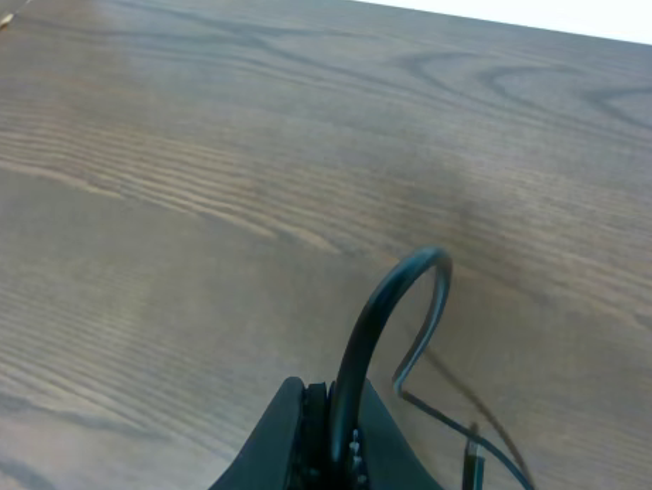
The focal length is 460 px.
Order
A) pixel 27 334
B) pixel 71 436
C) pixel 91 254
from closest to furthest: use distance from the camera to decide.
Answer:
1. pixel 71 436
2. pixel 27 334
3. pixel 91 254

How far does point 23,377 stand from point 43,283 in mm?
81

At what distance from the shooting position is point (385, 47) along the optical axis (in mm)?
526

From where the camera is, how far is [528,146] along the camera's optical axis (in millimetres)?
449

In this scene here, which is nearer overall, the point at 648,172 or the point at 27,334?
the point at 27,334

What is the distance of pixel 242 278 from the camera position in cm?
39.5

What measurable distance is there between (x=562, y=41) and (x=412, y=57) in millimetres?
172

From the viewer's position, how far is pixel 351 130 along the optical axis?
0.469m

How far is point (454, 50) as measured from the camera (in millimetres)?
519

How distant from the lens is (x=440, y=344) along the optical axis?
359mm

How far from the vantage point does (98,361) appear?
1.201 ft

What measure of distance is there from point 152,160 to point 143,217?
68 mm

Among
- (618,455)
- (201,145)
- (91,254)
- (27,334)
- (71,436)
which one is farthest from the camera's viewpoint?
(201,145)

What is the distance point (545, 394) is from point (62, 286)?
1.323 ft

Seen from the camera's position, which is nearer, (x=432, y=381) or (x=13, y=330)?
(x=432, y=381)

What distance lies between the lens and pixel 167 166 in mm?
458

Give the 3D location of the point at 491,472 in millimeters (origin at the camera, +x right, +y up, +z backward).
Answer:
(114, -156, -315)

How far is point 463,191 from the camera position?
0.427m

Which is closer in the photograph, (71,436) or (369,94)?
(71,436)

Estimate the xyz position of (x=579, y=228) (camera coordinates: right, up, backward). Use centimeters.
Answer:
(22.3, 1.4, -40.2)

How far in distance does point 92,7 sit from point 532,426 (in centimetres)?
68.4

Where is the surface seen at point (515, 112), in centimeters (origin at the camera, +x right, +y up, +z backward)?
(19.5, 13.6, -47.0)

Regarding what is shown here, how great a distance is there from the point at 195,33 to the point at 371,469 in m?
0.594
